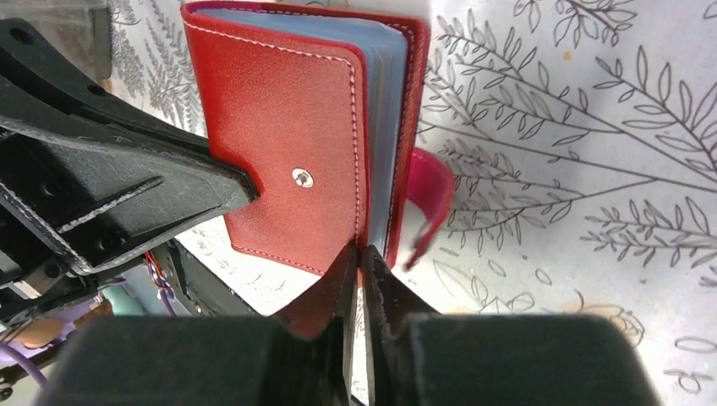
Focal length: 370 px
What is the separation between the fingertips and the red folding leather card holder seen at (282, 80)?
7.3 cm.

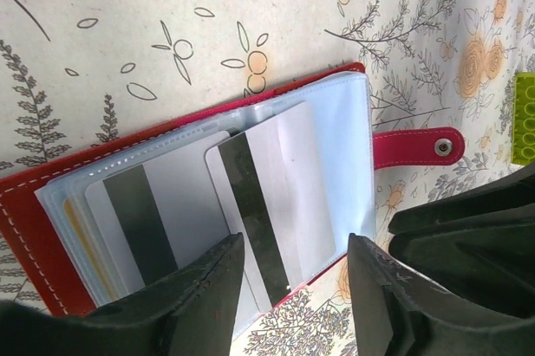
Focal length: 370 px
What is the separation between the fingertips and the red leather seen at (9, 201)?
9.4 cm.

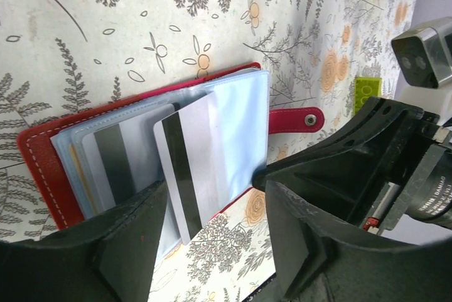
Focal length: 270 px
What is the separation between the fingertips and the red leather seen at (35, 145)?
8.7 cm.

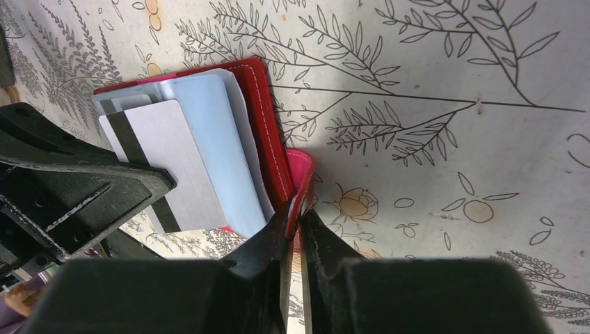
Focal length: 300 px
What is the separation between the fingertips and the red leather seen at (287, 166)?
2.2 cm.

